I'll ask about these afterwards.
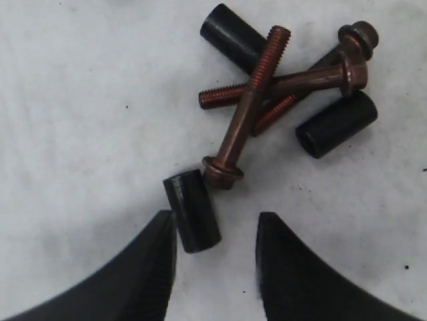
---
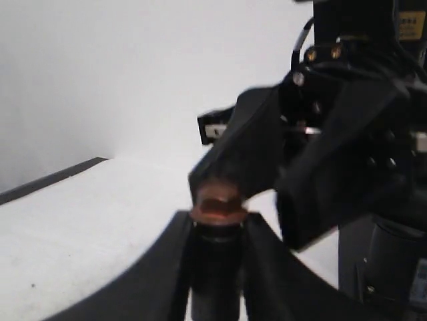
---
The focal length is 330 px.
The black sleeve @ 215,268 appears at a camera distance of 10.4 cm.
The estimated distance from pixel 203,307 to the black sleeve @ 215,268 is 1.6 cm.
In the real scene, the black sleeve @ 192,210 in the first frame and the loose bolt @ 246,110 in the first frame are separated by 4.9 cm, point to point.
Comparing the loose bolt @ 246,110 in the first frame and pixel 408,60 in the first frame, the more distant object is pixel 408,60 in the first frame.
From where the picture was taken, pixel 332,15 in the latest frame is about 18.3 cm away.
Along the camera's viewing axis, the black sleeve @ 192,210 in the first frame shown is 14.2 cm out.
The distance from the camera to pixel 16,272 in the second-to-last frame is 15.1 cm.
